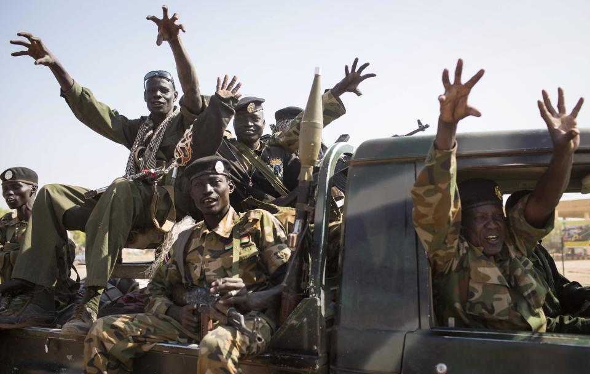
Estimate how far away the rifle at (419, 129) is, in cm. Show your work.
Edge pixels: (392, 136), (429, 125)
Real span ≈ 38.7 cm
Span in the image = √((429 - 392)² + (136 - 125)²) = 39 px
Focal length ≈ 530 px
Distance from the camera = focal length · real span / span in the image = 530 · 38.7 / 39 = 525.9 cm
